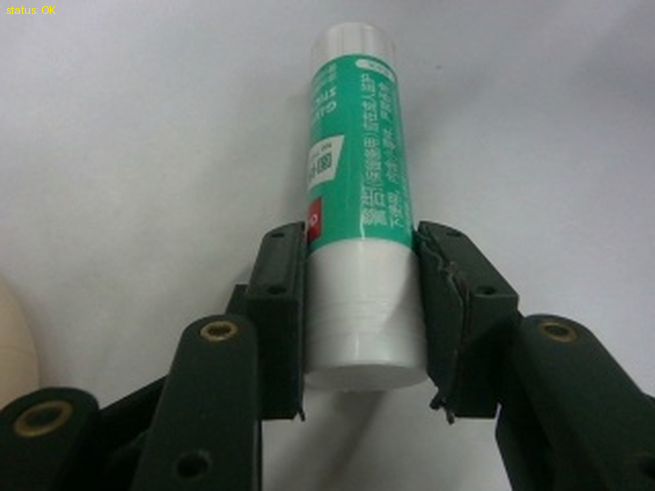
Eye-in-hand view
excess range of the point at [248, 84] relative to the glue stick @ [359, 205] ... 7.4 cm
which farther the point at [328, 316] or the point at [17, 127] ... The point at [17, 127]
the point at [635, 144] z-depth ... 15.2 cm
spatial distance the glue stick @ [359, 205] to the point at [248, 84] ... 9.6 cm
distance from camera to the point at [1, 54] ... 16.2 cm
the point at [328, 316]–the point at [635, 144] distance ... 13.7 cm
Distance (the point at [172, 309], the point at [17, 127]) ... 8.9 cm
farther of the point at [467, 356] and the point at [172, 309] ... The point at [172, 309]
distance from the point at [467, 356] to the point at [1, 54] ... 19.3 cm
